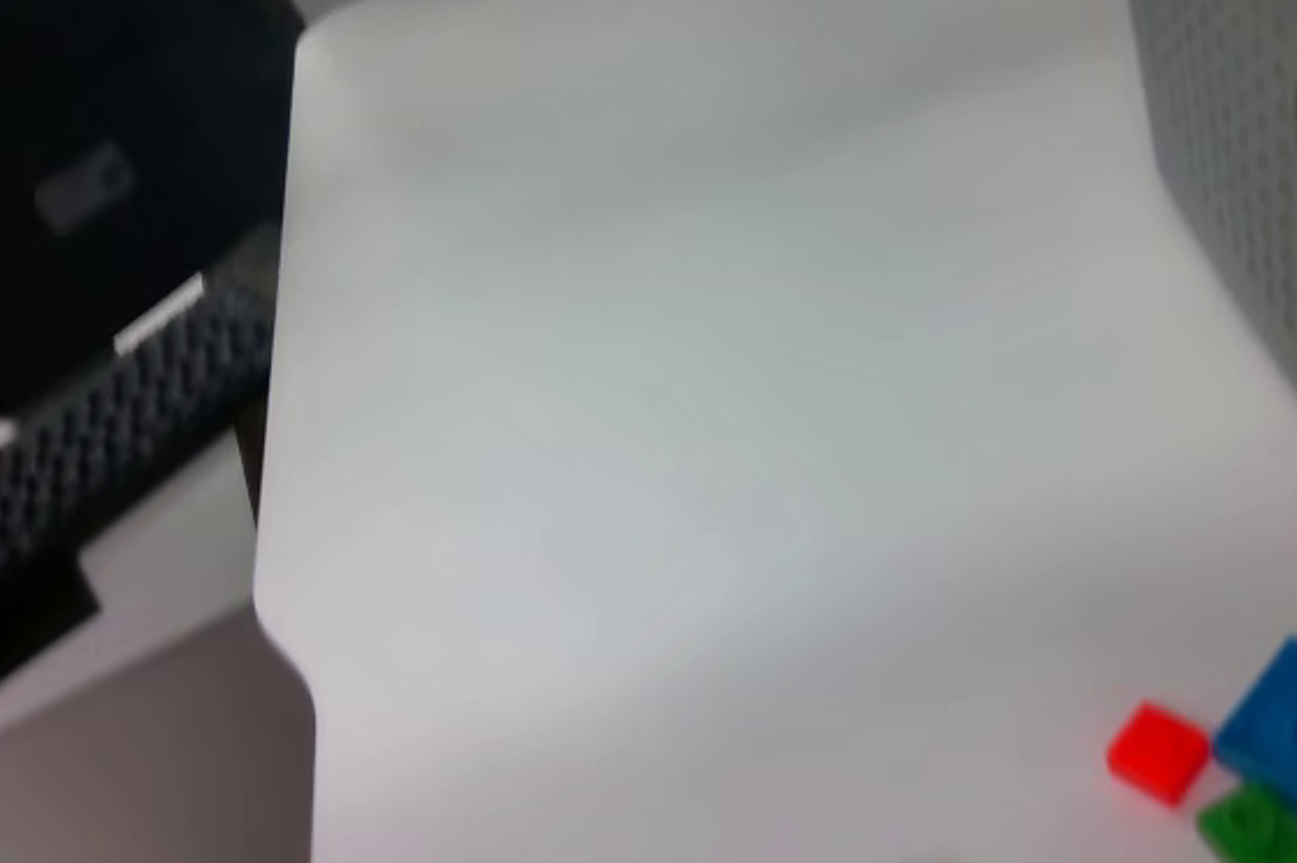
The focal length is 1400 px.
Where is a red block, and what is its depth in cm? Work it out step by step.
Pixel: (1156, 748)
Opposite edges: (1138, 789), (1178, 718)
Apparent size = √((1178 - 1138)² + (789 - 718)²) = 81 px
Physical size ≈ 1.8 cm
Depth = focal length × physical size / apparent size = 1400 × 1.8 / 81 = 31.1 cm
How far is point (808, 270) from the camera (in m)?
0.46
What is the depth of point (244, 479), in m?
0.81
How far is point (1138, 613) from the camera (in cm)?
33.0
